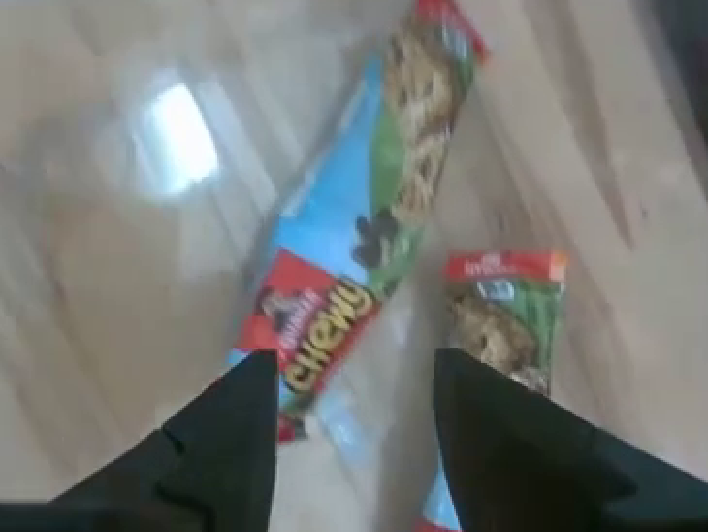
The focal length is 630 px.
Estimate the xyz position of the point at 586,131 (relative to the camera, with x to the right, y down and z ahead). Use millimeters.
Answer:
(80, -47, 226)

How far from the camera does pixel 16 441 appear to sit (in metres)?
0.162

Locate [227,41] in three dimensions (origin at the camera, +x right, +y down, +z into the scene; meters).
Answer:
(-0.037, -0.065, 0.180)

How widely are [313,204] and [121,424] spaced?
0.082 m

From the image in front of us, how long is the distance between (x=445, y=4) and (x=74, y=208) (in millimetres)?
117

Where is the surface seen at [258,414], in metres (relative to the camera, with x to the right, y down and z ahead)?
(-0.013, 0.019, 0.082)

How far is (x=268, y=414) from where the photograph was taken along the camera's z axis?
3.50 inches

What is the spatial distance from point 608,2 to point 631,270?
94 mm

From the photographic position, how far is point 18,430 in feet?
0.533

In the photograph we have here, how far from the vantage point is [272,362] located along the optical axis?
0.103 meters

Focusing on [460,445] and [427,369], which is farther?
[427,369]

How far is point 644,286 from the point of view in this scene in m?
0.237

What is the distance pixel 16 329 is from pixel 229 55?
3.81 inches

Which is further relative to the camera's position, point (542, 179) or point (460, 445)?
point (542, 179)

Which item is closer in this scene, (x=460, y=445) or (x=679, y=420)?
(x=460, y=445)

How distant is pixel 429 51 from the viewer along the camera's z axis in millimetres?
177

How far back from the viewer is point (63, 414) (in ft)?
0.546

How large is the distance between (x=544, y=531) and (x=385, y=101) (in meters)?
0.129

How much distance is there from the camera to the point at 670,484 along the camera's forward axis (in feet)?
0.215

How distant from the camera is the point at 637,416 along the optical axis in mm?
237

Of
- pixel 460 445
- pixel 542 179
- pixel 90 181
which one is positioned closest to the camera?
pixel 460 445

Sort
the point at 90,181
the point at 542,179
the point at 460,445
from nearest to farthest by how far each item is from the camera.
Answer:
the point at 460,445
the point at 90,181
the point at 542,179
